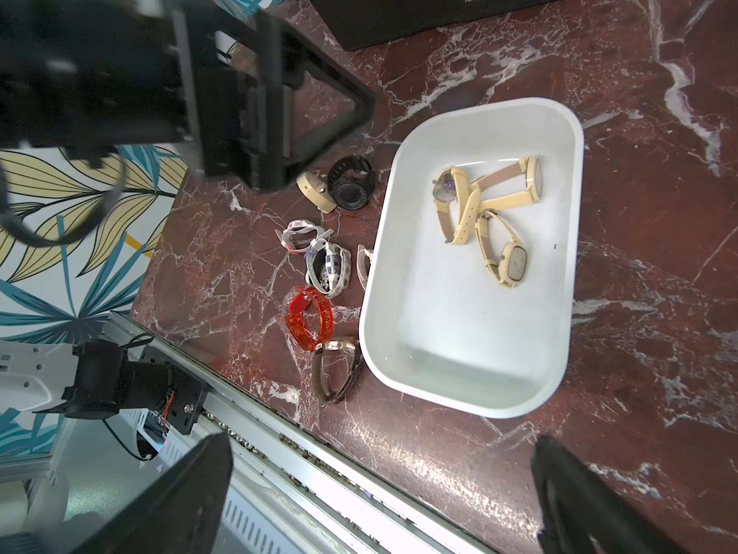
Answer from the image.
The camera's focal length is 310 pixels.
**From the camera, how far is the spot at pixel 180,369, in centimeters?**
49.4 cm

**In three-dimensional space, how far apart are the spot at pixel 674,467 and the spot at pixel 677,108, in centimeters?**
26.7 cm

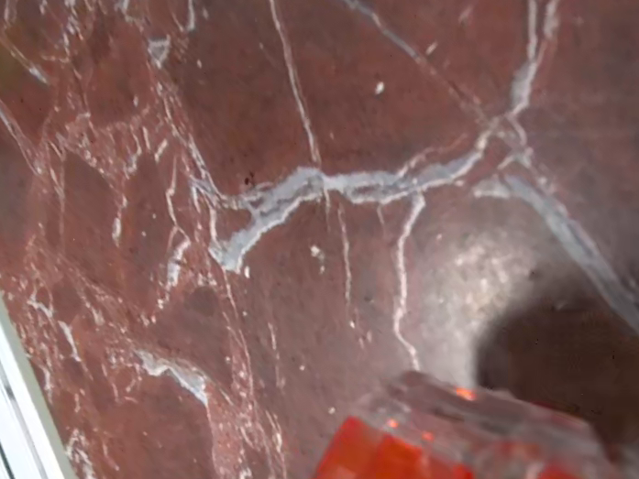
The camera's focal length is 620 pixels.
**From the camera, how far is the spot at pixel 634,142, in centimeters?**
10.0 cm

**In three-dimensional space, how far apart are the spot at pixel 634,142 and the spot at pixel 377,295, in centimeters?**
5.5 cm

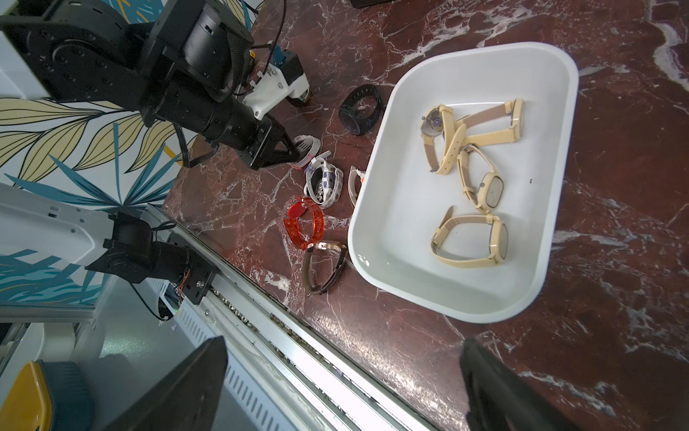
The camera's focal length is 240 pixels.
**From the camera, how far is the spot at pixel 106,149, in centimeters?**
58.6 cm

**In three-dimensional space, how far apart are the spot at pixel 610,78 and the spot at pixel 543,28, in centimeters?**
9.6 cm

